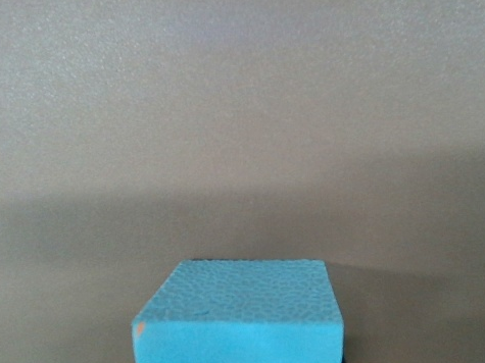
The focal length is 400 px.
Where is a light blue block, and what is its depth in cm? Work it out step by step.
Location: (237, 338)
Edge pixels: (135, 357), (341, 357)
Apparent size = 341 - 135 = 206 px
True size ~ 5.7 cm
Distance = focal length * true size / apparent size = 400 * 5.7 / 206 = 11.1 cm
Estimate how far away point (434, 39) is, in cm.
13.3
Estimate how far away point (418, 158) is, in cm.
14.3
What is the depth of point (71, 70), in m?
0.146
